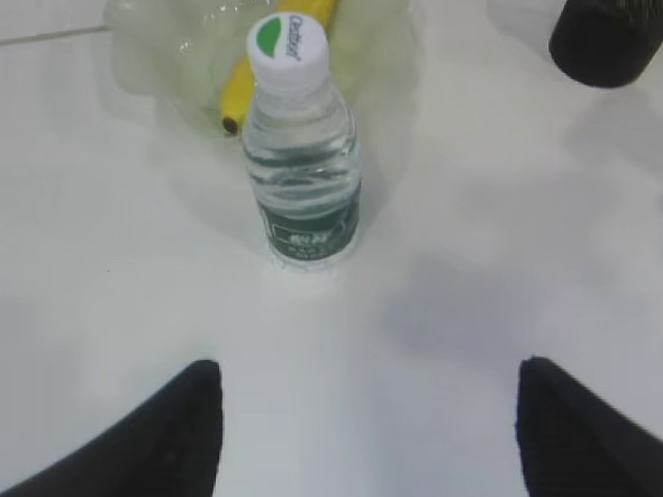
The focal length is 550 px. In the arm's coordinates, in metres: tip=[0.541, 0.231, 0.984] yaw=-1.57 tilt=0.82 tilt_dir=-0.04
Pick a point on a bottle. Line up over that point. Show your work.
Bottle: pixel (300, 146)
Going straight down, the gripper lands at: (346, 473)
Error right in the picture: about -0.027 m
Error up in the picture: about 0.131 m
Picture right, in the arm's axes = (cos(yaw), sin(yaw)) = (cos(-1.57), sin(-1.57)) = (0.001, -1.000)
Picture up, in the arm's axes = (-sin(yaw), cos(yaw)) = (1.000, 0.001)
Move = error right * picture right + error up * picture up = -0.027 * (0.001, -1.000) + 0.131 * (1.000, 0.001) = (0.131, 0.027) m
Goal = tip + move = (0.541, 0.231) + (0.131, 0.027) = (0.672, 0.258) m
Length of the move = sqrt(0.131^2 + 0.027^2) = 0.134 m
Lined up to begin with (within 0.02 m)? 0.134 >= 0.02, so no
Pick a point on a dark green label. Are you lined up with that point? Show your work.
Dark green label: pixel (318, 238)
Going straight down, the gripper lands at: (346, 473)
Error right in the picture: about -0.020 m
Error up in the picture: about 0.120 m
Picture right, in the arm's axes = (cos(yaw), sin(yaw)) = (cos(-1.57), sin(-1.57)) = (0.001, -1.000)
Picture up, in the arm's axes = (-sin(yaw), cos(yaw)) = (1.000, 0.001)
Move = error right * picture right + error up * picture up = -0.020 * (0.001, -1.000) + 0.120 * (1.000, 0.001) = (0.120, 0.020) m
Goal = tip + move = (0.541, 0.231) + (0.120, 0.020) = (0.661, 0.251) m
Length of the move = sqrt(0.120^2 + 0.020^2) = 0.122 m
Lined up (within 0.02 m)? 0.122 >= 0.02, so no
